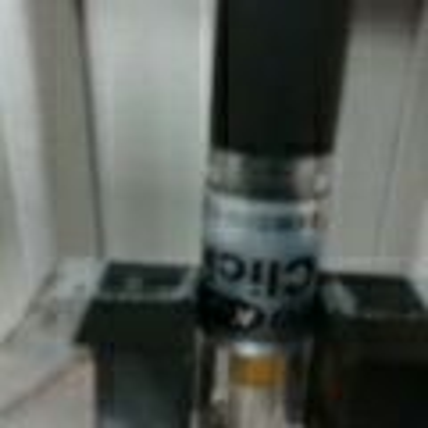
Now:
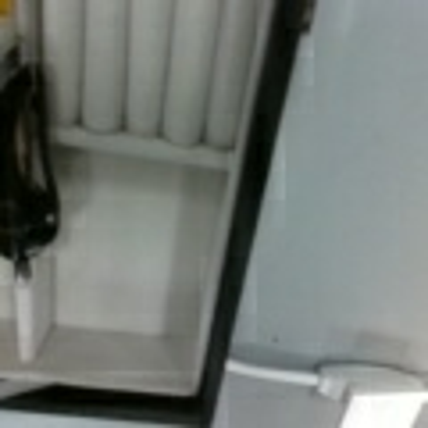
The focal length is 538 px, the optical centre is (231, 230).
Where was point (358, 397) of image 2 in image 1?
out of view
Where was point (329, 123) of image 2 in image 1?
out of view
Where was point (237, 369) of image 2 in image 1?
out of view
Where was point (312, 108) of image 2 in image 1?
out of view
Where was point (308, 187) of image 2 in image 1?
out of view
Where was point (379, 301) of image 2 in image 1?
out of view
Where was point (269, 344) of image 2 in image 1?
out of view
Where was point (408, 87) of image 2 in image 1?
out of view
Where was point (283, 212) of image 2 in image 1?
out of view
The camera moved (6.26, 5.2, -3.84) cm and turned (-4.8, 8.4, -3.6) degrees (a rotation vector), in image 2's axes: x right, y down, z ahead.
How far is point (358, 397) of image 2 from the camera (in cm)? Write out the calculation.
In image 1: out of view, so can't triangulate
Depth by eye ≈ 28.3 cm
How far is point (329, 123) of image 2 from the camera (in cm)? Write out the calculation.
In image 1: out of view, so can't triangulate
Depth by eye ≈ 24.0 cm
